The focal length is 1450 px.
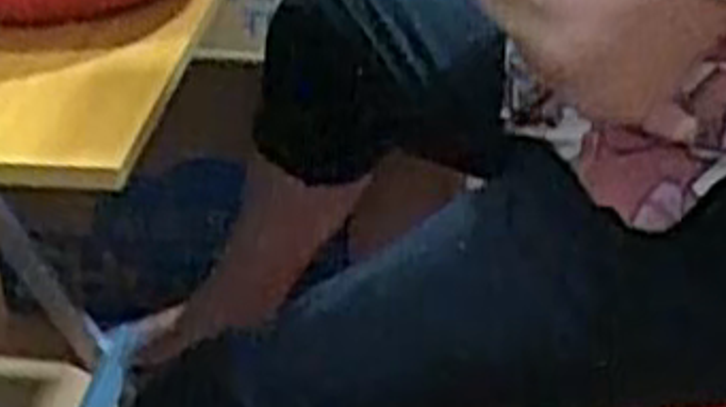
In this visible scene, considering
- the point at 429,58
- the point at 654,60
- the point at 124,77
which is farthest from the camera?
the point at 429,58

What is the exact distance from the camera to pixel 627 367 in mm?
967

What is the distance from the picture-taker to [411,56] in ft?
3.78

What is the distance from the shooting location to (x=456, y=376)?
978 mm

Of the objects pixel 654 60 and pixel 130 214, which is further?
pixel 130 214

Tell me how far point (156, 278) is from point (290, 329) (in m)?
0.54

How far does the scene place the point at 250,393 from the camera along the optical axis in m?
1.00

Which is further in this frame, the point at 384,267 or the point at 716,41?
the point at 384,267

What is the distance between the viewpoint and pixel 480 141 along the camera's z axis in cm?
124.3

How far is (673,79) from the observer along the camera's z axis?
88.1cm

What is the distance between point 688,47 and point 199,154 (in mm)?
596

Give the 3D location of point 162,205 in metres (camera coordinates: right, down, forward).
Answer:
(-0.194, 0.002, 1.404)

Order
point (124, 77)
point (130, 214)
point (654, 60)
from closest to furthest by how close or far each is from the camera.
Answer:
1. point (654, 60)
2. point (124, 77)
3. point (130, 214)

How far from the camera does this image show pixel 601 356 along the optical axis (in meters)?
0.96

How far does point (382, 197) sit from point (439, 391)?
379 mm

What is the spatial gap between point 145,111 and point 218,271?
20.88 inches

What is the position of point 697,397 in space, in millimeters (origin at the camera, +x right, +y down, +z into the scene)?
(221, 128, 985)

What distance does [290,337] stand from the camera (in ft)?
3.24

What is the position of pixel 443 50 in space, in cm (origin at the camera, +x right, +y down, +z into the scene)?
(6.4, -12.1, 114.8)

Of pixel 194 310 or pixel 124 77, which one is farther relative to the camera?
pixel 194 310

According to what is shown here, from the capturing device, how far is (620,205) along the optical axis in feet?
3.08

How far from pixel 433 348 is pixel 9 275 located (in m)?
0.58

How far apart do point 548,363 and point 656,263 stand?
0.11 m
